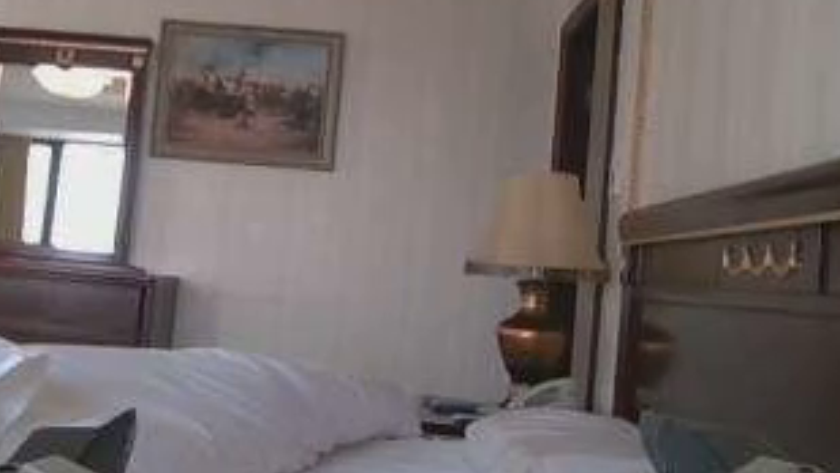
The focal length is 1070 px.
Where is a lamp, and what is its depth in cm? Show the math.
Pixel: (545, 232)
Endpoints: (507, 179), (567, 360)
Apparent size = √((567 − 507)² + (360 − 179)²) = 191 px
Actual size ≈ 56.5 cm
Depth = focal length × actual size / apparent size = 1070 × 56.5 / 191 = 316.5 cm
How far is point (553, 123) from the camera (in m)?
4.464
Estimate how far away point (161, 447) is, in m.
1.581
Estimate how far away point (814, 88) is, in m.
1.739
